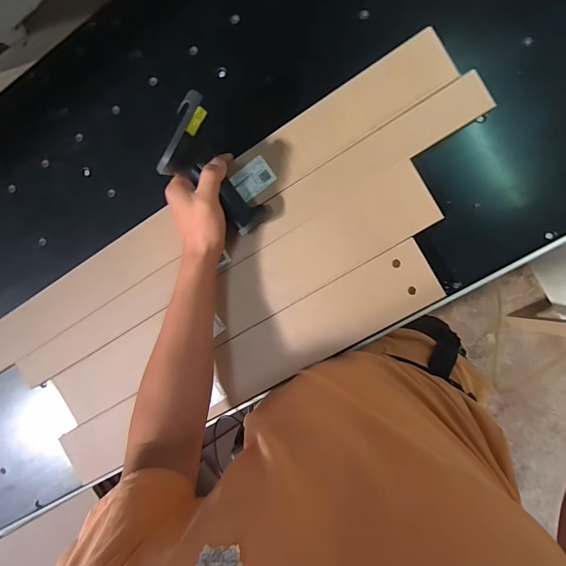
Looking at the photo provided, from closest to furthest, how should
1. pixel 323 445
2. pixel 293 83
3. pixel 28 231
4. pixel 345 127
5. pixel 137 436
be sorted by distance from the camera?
1. pixel 323 445
2. pixel 137 436
3. pixel 345 127
4. pixel 293 83
5. pixel 28 231

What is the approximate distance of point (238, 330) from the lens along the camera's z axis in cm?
50.6

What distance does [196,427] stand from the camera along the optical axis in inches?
17.00

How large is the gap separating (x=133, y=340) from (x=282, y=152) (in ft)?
1.170

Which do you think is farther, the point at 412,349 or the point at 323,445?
the point at 412,349

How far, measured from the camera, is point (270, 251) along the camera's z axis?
19.16 inches

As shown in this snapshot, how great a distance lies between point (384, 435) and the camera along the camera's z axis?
31.7cm

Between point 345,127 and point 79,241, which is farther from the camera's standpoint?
point 79,241

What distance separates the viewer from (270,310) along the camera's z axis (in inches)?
19.45

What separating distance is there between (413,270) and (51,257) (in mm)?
546

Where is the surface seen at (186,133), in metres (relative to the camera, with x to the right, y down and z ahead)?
(-0.107, -0.165, 0.399)

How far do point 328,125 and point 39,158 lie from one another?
0.436 meters

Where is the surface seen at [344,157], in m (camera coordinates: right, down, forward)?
(0.078, -0.160, 0.458)

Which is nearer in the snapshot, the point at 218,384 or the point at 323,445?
the point at 323,445

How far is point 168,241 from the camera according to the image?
516 millimetres

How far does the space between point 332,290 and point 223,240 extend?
155 millimetres

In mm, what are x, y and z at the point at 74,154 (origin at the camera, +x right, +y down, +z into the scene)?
(-311, -191, 536)

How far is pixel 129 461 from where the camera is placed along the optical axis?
0.389 meters

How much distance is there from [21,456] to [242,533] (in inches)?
23.47

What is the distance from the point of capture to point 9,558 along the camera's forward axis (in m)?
1.102

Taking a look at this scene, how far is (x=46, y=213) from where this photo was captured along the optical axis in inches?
22.22

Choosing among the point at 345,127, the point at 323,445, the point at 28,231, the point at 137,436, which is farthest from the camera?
the point at 28,231

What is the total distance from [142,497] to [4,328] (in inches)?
16.68
